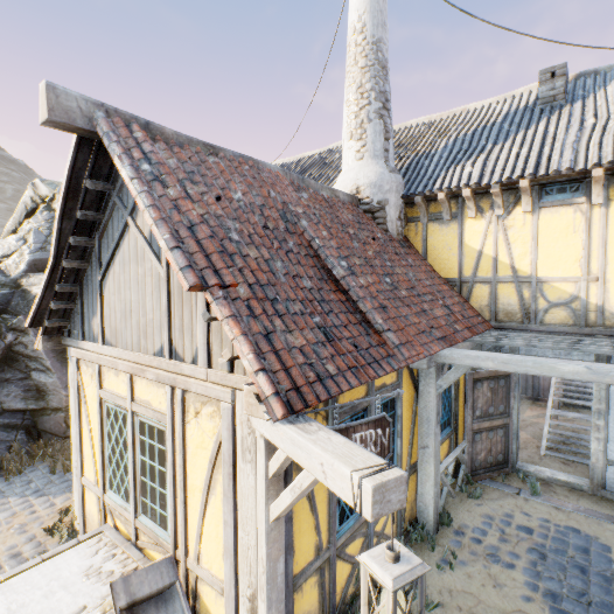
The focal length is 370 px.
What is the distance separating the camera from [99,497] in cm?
521

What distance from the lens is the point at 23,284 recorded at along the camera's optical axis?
9.55 meters

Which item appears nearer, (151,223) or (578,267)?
(151,223)

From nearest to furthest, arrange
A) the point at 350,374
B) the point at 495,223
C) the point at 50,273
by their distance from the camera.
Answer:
the point at 350,374 < the point at 50,273 < the point at 495,223

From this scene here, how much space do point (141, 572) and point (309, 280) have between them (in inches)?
141

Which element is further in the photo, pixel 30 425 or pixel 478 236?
pixel 30 425

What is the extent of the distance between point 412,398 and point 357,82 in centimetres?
694

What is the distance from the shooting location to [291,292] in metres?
4.03

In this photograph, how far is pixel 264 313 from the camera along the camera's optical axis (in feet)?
11.4

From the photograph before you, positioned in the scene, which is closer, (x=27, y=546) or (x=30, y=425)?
(x=27, y=546)

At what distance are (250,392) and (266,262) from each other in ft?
5.90

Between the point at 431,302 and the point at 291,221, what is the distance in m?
3.11

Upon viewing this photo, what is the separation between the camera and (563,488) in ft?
23.6

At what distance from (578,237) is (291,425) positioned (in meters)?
6.95

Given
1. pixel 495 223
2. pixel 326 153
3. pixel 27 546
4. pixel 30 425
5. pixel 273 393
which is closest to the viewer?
pixel 273 393

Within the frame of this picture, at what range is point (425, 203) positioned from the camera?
27.6 feet

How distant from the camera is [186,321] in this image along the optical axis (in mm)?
3774

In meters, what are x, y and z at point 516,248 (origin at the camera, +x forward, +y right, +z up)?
(7.54, 4.21, 1.19)

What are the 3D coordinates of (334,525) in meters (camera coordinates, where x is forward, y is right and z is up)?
(4.09, 0.30, -2.39)

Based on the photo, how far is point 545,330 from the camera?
727cm

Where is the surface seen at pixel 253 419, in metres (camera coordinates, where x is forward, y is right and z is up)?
(3.15, -0.45, -0.95)

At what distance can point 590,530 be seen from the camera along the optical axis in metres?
5.98

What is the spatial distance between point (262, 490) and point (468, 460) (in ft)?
18.6
